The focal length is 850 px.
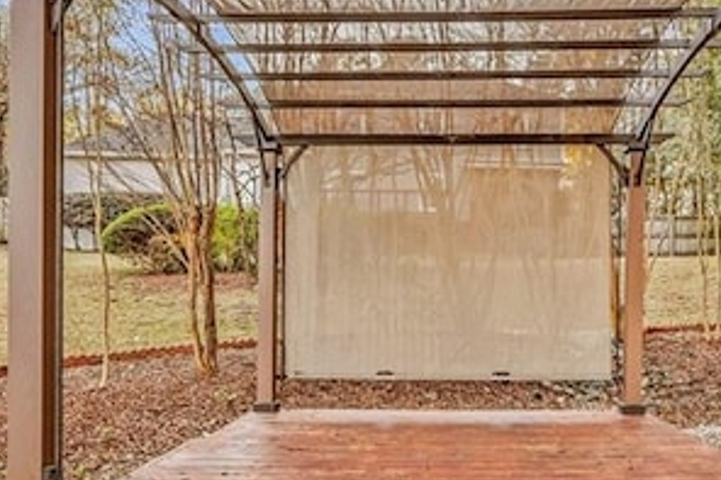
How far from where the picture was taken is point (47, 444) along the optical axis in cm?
263

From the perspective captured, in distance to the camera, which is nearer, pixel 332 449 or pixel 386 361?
pixel 332 449

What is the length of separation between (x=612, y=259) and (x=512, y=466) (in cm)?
199

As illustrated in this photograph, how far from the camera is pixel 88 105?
21.0ft

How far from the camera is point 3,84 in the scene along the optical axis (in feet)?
20.6

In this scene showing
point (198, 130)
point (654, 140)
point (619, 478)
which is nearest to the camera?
point (619, 478)

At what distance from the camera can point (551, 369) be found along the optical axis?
510 centimetres

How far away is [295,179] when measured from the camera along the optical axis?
5.20 metres

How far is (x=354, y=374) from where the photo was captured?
5.19m

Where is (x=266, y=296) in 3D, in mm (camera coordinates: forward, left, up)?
(4992, 533, -334)

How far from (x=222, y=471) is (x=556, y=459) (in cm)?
146

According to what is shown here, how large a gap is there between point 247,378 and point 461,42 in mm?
3331

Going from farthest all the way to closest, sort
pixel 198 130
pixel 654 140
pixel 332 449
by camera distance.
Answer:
pixel 198 130, pixel 654 140, pixel 332 449

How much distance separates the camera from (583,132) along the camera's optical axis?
4.92 metres

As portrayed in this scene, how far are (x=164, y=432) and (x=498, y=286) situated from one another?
88.6 inches

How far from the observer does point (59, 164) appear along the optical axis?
2691 millimetres

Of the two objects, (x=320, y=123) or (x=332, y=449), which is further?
(x=320, y=123)

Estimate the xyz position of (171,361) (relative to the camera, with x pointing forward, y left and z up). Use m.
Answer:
(7.10, 1.53, -1.01)

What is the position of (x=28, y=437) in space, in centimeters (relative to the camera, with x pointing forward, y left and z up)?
(260, 98, -59)

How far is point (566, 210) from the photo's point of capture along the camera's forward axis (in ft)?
16.7

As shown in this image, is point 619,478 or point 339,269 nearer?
point 619,478

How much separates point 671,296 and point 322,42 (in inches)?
332

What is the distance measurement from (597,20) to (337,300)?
2295 millimetres
